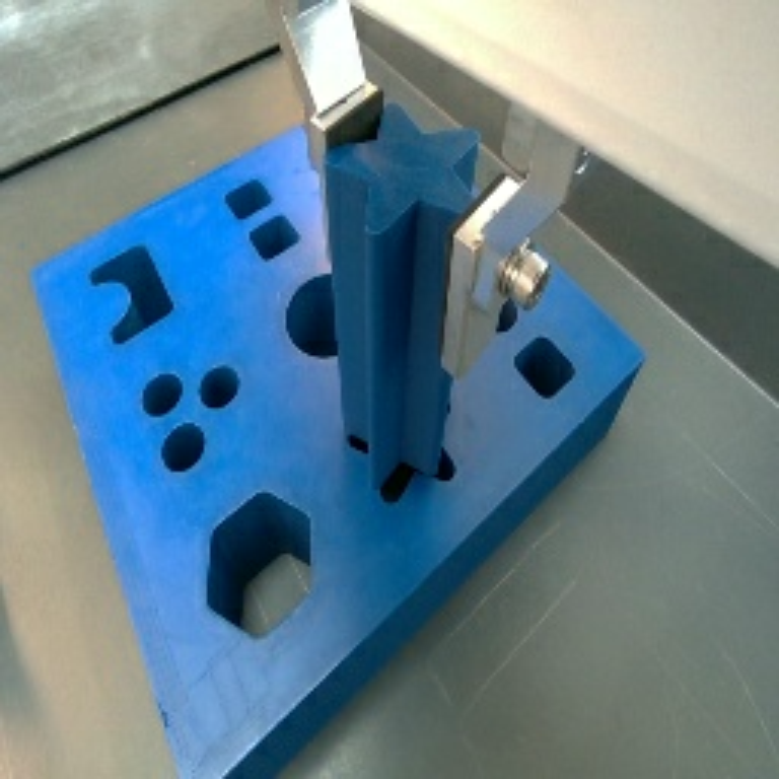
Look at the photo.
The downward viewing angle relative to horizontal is 54 deg.
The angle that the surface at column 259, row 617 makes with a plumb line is 89 deg.
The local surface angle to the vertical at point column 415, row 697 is 90 deg.
